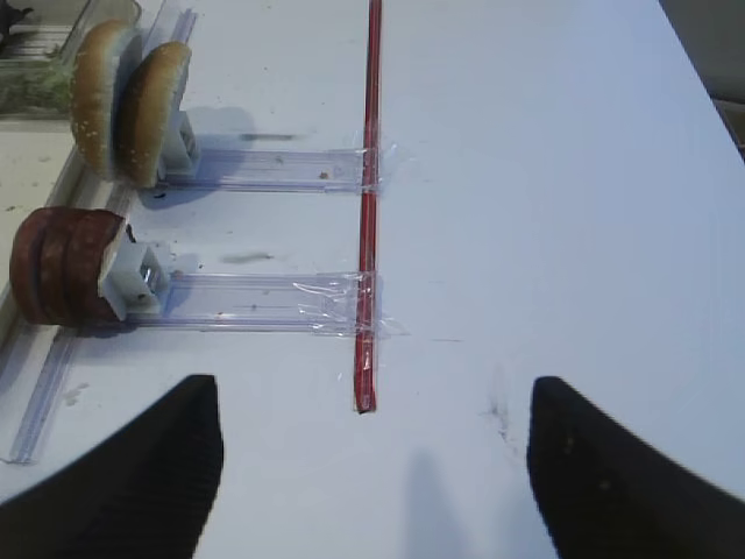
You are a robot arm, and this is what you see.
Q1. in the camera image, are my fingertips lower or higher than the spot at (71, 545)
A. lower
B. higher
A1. B

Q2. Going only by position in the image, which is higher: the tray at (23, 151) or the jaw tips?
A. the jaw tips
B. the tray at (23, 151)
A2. B

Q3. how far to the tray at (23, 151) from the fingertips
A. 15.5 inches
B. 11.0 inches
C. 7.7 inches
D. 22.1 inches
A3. A

